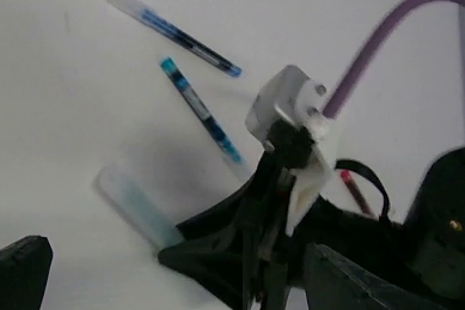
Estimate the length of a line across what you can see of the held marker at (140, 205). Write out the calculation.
Physical span ≈ 2.6 cm
Endpoints: (126, 220), (148, 197)
Span in the image = √((148 - 126)² + (220 - 197)²) = 32 px
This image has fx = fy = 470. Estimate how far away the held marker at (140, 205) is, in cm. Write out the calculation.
Depth = focal length · physical span / span in the image = 470 · 2.6 / 32 = 38.2 cm
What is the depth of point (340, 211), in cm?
29.2
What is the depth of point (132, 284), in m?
0.354
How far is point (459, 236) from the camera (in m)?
0.199
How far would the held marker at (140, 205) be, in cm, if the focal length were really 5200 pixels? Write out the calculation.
Depth = focal length · physical span / span in the image = 5200 · 2.6 / 32 = 422.5 cm
